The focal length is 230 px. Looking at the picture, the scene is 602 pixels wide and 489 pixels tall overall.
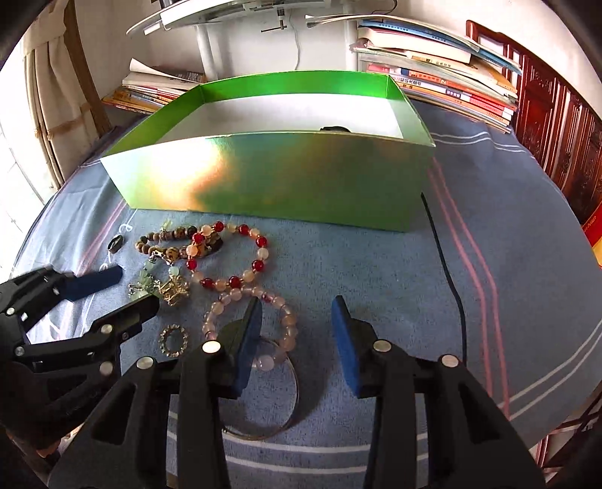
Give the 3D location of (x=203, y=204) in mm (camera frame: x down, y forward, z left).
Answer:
(-33, 179, 78)

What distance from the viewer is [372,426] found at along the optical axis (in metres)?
0.087

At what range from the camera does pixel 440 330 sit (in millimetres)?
112

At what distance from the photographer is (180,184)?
16.4 cm

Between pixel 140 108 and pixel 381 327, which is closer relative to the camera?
pixel 381 327

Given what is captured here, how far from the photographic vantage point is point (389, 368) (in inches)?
2.53

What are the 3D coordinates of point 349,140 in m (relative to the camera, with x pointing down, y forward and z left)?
(-0.055, 0.111, -0.027)

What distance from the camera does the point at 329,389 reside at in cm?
10.3

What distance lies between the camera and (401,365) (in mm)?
64

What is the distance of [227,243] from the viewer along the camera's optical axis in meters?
0.168

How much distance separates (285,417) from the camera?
3.75 inches

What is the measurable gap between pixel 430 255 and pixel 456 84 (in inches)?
13.20

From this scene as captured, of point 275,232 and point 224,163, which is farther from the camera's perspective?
point 275,232

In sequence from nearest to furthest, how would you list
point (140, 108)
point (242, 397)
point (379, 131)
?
point (242, 397), point (379, 131), point (140, 108)

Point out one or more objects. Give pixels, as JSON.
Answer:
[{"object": "pink bead bracelet", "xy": [286, 320]}]

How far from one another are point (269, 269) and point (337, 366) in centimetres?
7.5

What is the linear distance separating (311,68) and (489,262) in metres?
0.589

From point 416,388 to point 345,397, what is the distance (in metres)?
0.049
